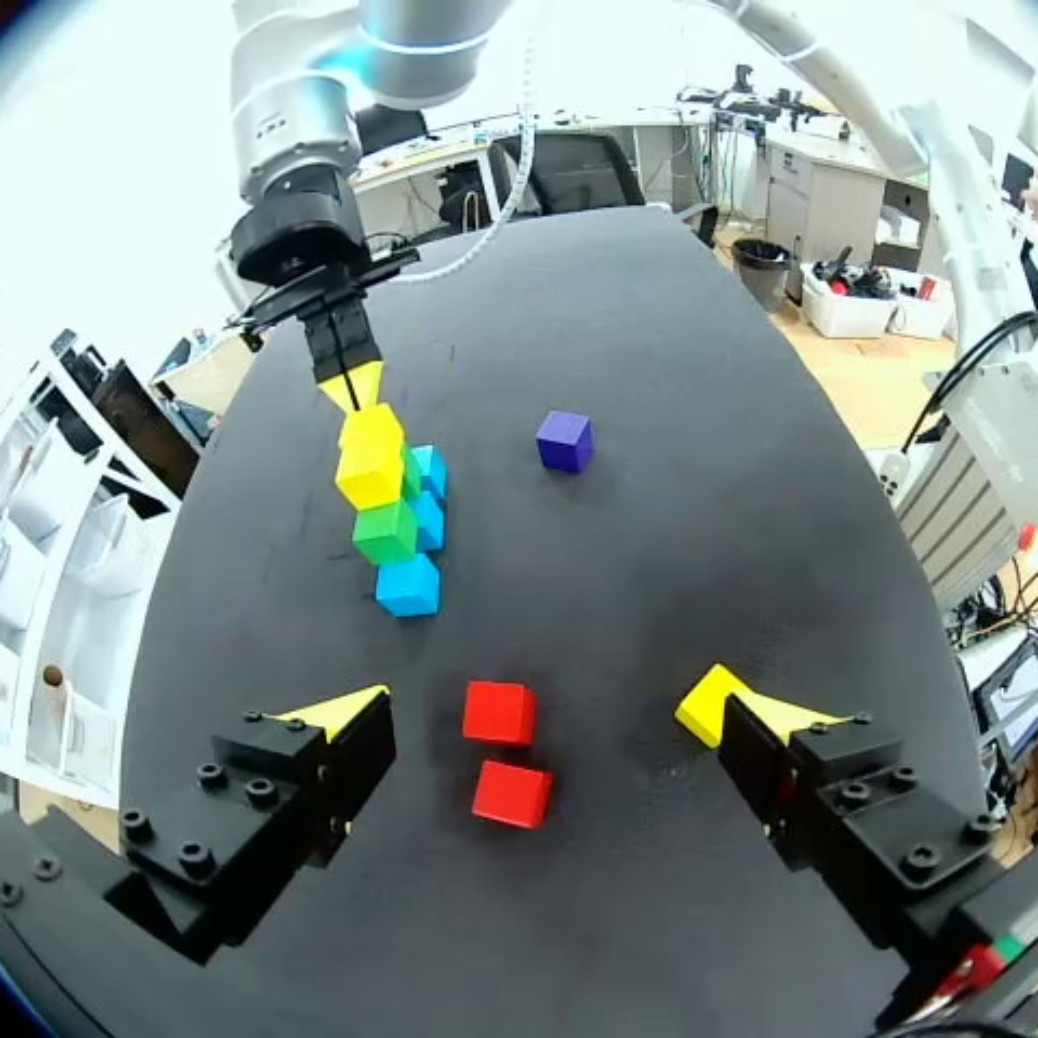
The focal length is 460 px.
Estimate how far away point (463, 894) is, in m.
0.19
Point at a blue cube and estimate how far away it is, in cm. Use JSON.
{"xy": [407, 584], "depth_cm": 26.5}
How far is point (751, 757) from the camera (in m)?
0.09
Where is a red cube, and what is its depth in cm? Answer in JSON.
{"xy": [513, 794], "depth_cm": 19.2}
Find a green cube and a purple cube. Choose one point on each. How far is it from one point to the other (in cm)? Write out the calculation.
Green cube: pixel (388, 530), depth ≈ 25.1 cm
Purple cube: pixel (565, 433), depth ≈ 31.3 cm
Gap in the image plane ≈ 12.4 cm
Depth gap = 31.3 - 25.1 = 6.2 cm
Straight-line distance = √(gap in the image plane² + depth gap²) = √(12.4² + 6.2²) = 13.9 cm
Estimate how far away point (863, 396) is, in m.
1.37
